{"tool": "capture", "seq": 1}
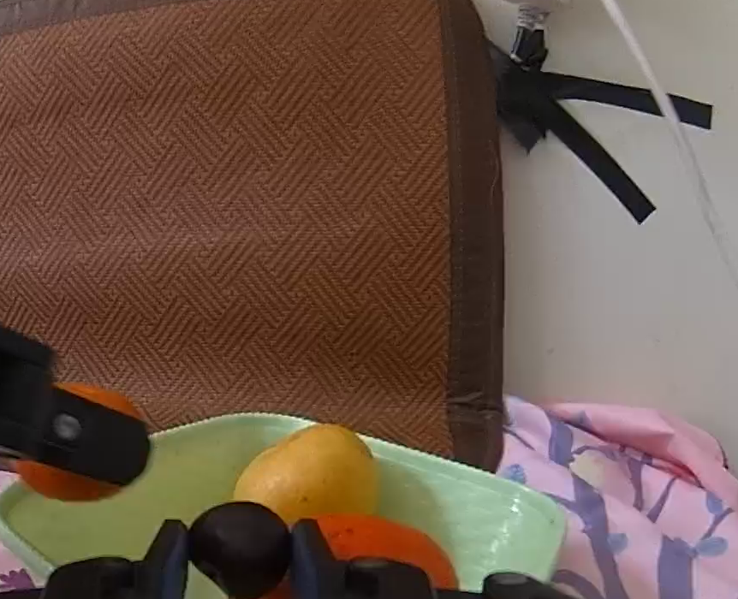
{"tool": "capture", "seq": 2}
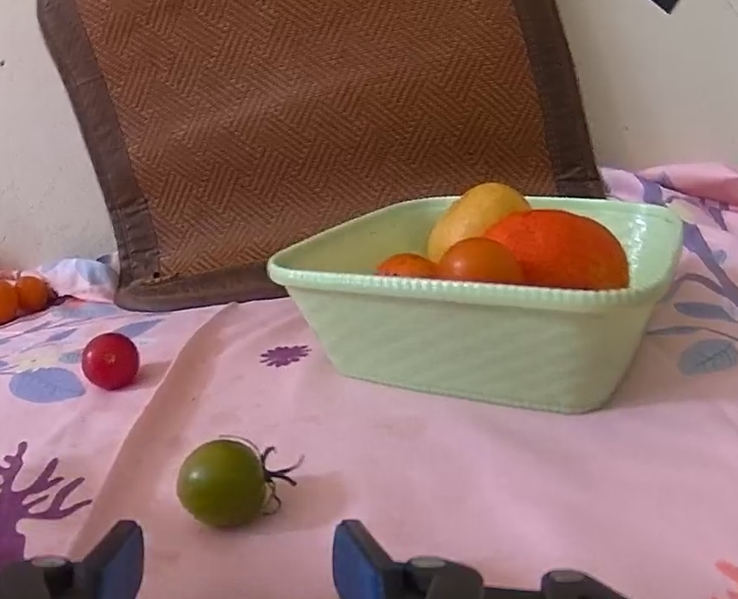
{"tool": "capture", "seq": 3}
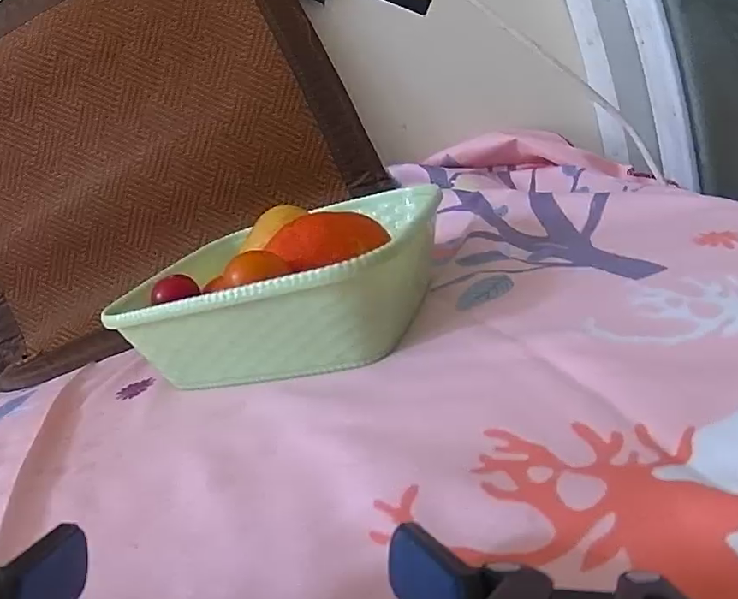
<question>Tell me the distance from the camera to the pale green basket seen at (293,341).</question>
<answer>Roughly 29.3 cm.</answer>
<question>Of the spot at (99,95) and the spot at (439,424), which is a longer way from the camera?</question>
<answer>The spot at (99,95).</answer>
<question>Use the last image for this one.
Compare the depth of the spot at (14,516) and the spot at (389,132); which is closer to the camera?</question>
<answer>The spot at (14,516).</answer>
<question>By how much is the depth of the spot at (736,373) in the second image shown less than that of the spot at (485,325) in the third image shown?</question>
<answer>5.6 cm.</answer>
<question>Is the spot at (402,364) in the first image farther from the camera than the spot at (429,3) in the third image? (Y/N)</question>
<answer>N.</answer>
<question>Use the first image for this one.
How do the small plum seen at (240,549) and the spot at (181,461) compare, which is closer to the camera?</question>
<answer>The small plum seen at (240,549).</answer>
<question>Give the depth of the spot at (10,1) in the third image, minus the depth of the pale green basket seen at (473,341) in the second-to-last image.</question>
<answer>21.8 cm.</answer>
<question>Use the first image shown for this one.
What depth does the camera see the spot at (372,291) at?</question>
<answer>Roughly 39.1 cm.</answer>
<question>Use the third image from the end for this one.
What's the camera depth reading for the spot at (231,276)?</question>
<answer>Roughly 38.9 cm.</answer>
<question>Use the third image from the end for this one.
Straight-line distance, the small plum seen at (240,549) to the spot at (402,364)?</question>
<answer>Roughly 28.1 cm.</answer>
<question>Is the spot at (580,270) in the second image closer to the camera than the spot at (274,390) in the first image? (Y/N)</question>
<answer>Y.</answer>
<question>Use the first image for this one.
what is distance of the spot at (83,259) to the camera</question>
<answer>Roughly 38.9 cm.</answer>
